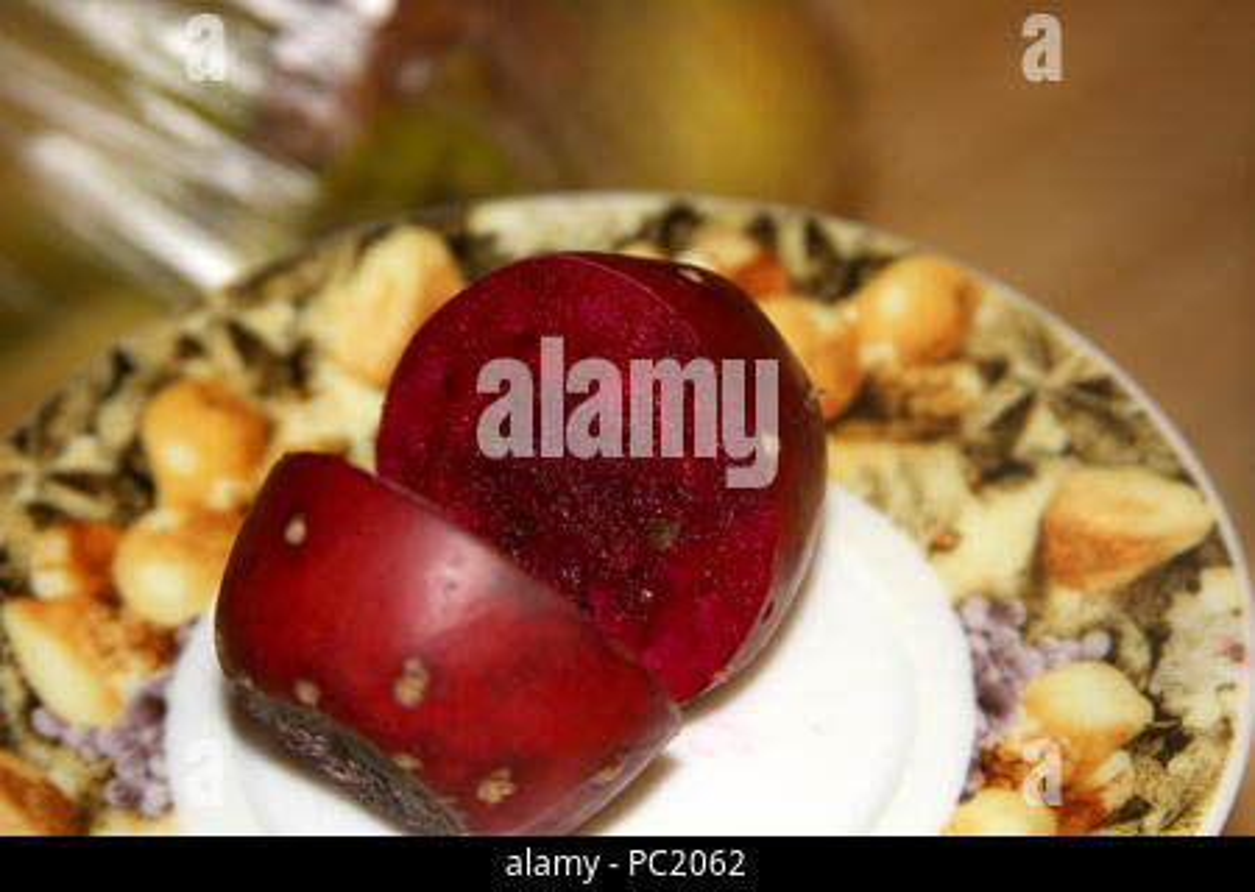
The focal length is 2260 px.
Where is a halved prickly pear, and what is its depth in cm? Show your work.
Position in the image: (425, 662)
Edges: (235, 544), (620, 784)
Apparent span = sqrt((620 - 235)^2 + (784 - 544)^2) = 454 px
Real span: about 4.7 cm
Distance from the camera = focal length * real span / apparent span = 2260 * 4.7 / 454 = 23.4 cm
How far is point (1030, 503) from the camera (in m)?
0.290
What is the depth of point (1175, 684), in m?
0.264
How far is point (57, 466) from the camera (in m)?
0.299
